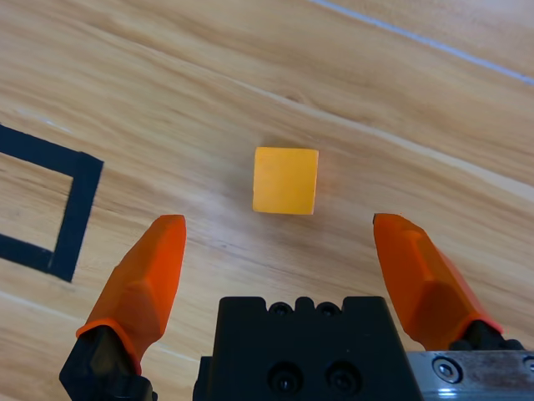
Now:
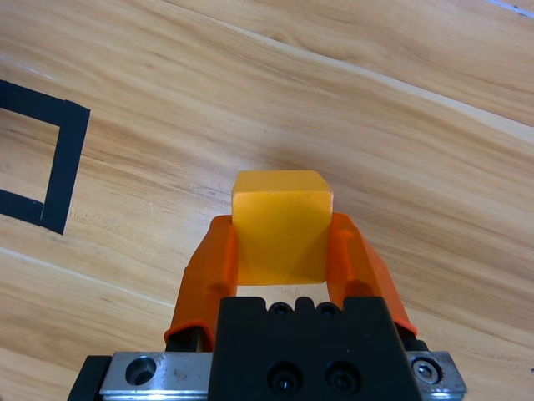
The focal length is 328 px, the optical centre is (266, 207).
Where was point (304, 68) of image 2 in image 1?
[318, 127]
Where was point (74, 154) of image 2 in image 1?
[86, 203]
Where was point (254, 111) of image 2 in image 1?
hidden
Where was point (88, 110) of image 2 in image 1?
[102, 162]
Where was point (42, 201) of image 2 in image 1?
[52, 250]
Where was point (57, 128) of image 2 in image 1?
[71, 178]
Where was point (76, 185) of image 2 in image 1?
[87, 235]
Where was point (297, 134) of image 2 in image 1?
hidden
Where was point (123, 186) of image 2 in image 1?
[134, 237]
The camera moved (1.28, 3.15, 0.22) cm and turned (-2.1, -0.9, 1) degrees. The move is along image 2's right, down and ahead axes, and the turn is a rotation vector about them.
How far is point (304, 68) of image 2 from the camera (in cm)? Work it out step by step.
Same point in image 1: (318, 127)
Lens distortion: small
With the camera's turn undone = (318, 127) rotated by (2.1, 0.9, -1) degrees = (322, 113)
Parallax in y = 113 - 68 = 45 px
Pixels from centre = 113 - 207 = -94 px
Depth = (focal length * move down - pixels from centre * move ahead) / parallax = (328 * 3.15 - (-94) * 0.22) / 45 = (1033.2 - (-20.68)) / 45 = 1053.88 / 45 = 23.4 cm
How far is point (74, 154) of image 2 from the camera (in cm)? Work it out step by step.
Same point in image 1: (86, 203)
Lens distortion: small
With the camera's turn undone = (86, 203) rotated by (2.1, 0.9, -1) degrees = (92, 194)
Parallax in y = 194 - 154 = 40 px
Pixels from centre = 194 - 207 = -13 px
Depth = (focal length * move down - pixels from centre * move ahead) / parallax = (328 * 3.15 - (-13) * 0.22) / 40 = (1033.2 - (-2.86)) / 40 = 1036.06 / 40 = 25.9 cm
